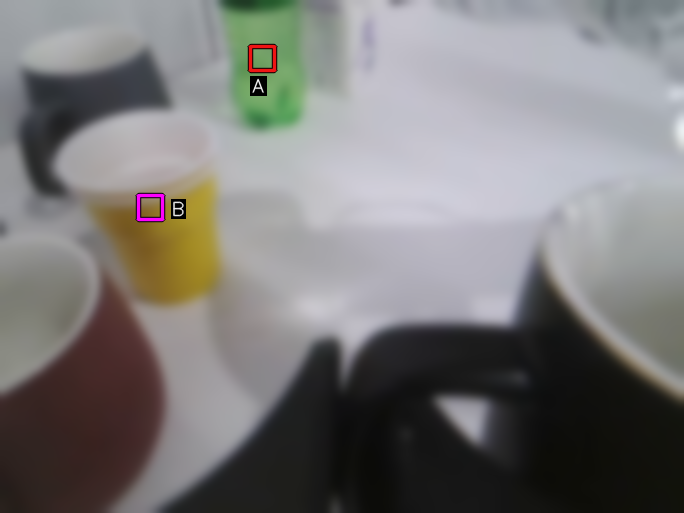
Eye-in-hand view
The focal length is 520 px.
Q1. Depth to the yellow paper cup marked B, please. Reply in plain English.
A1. Seen from the camera, the yellow paper cup marked B lies at a depth of 230 mm.

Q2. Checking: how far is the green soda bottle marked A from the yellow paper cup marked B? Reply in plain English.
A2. The 3D distance between the green soda bottle marked A and the yellow paper cup marked B comes to 200 mm.

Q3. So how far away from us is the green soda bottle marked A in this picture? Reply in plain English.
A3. From the viewpoint of this photo, the green soda bottle marked A is 389 mm away.

